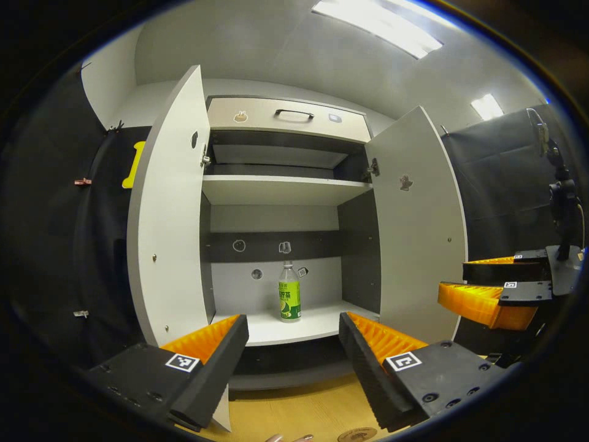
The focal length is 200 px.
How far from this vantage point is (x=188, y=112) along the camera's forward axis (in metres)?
0.229

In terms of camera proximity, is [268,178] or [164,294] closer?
[164,294]

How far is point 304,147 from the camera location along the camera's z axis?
0.605m

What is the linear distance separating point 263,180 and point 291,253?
347 millimetres

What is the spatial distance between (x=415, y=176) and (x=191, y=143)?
0.475m

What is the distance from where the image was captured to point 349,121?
0.561 m

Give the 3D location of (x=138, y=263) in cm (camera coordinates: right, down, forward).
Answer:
(-13.6, 4.1, 12.8)

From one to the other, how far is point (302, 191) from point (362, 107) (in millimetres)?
1971

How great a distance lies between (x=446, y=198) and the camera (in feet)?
0.997

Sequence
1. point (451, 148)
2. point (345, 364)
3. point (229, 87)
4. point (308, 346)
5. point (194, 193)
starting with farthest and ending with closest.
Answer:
point (229, 87), point (451, 148), point (308, 346), point (345, 364), point (194, 193)

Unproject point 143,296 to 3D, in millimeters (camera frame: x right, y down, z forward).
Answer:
(-135, 75, 124)

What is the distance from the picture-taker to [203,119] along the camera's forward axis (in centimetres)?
34.4

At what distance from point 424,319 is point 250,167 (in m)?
0.792

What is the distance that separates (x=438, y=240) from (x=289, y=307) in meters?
0.449

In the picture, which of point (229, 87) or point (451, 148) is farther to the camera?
point (229, 87)

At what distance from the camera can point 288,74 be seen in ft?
4.600

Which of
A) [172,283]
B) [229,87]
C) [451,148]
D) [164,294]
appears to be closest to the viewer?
[164,294]

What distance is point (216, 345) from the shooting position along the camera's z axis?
9.4cm

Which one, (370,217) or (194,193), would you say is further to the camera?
(370,217)

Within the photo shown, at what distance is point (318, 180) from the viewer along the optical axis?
52.8 centimetres

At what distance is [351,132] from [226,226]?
1.842ft

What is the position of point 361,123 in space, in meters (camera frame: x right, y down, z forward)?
(0.230, -0.385, 0.574)

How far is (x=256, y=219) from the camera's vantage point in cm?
70.7
